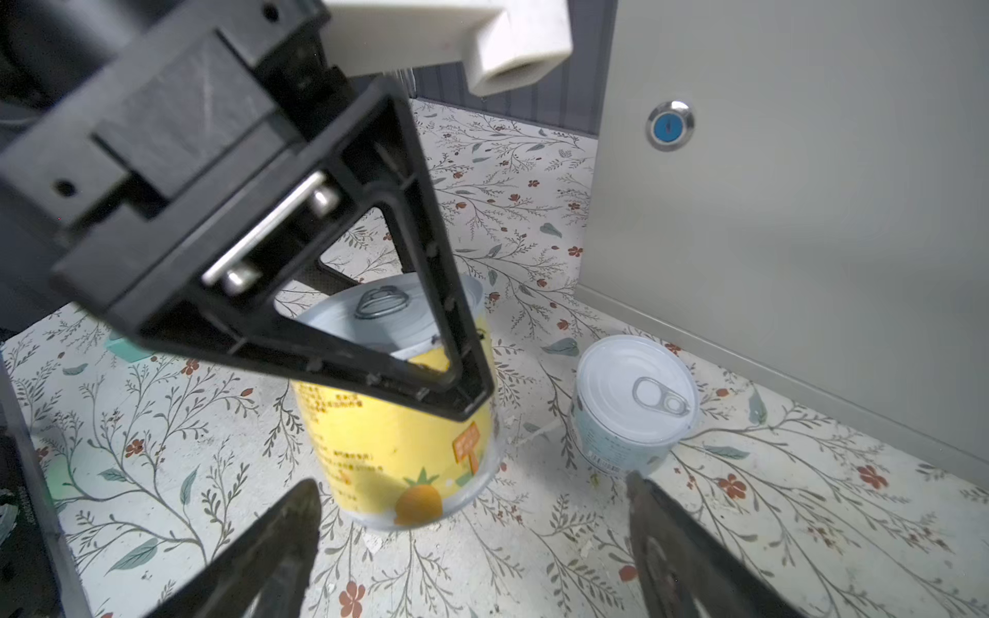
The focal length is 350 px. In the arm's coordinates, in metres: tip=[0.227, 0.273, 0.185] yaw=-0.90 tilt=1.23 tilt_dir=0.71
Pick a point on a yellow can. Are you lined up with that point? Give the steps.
Yellow can: at (410, 464)
Going straight down, the gripper lands at: (501, 585)
Gap right in the image ~ -0.021 m
Gap up in the image ~ 0.013 m
Image right, in the arm's axes = (cos(yaw), sin(yaw)) = (cos(-0.90), sin(-0.90)) = (0.622, -0.783)
Image up, in the arm's axes = (-sin(yaw), cos(yaw)) = (0.783, 0.622)
Move = gap right * image right + gap up * image up = -0.021 * (0.622, -0.783) + 0.013 * (0.783, 0.622) = (-0.003, 0.025) m
Target = tip + move = (0.227, 0.273) + (-0.003, 0.025) = (0.224, 0.298) m
Distance to move = sqrt((-0.003)**2 + 0.025**2) = 0.025 m
Lined up (within 0.02 m)? 0.025 >= 0.02, so no
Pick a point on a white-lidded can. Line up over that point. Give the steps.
White-lidded can: at (636, 400)
Going straight down, the gripper lands at: (501, 585)
Gap right in the image ~ 0.095 m
Gap up in the image ~ 0.081 m
Image right, in the arm's axes = (cos(yaw), sin(yaw)) = (cos(-0.90), sin(-0.90)) = (0.622, -0.783)
Image up, in the arm's axes = (-sin(yaw), cos(yaw)) = (0.783, 0.622)
Move = gap right * image right + gap up * image up = 0.095 * (0.622, -0.783) + 0.081 * (0.783, 0.622) = (0.123, -0.024) m
Target = tip + move = (0.227, 0.273) + (0.123, -0.024) = (0.350, 0.249) m
Distance to move = sqrt(0.123**2 + (-0.024)**2) = 0.125 m
Lined up before moving (within 0.02 m)? 0.125 >= 0.02, so no
